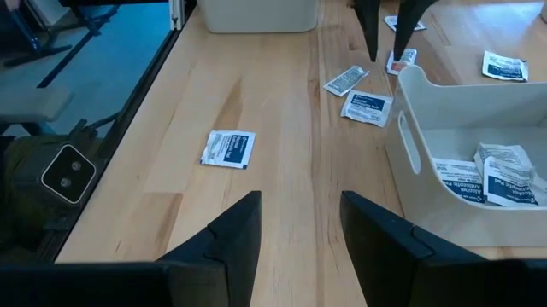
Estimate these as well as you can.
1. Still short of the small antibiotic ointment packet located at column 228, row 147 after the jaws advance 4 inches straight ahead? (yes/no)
Yes
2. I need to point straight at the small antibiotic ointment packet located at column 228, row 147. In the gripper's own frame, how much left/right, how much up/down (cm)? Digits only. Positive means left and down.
(6.4, 4.4)
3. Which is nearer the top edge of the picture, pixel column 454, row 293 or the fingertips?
The fingertips
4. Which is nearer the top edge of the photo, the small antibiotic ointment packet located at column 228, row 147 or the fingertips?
The small antibiotic ointment packet located at column 228, row 147
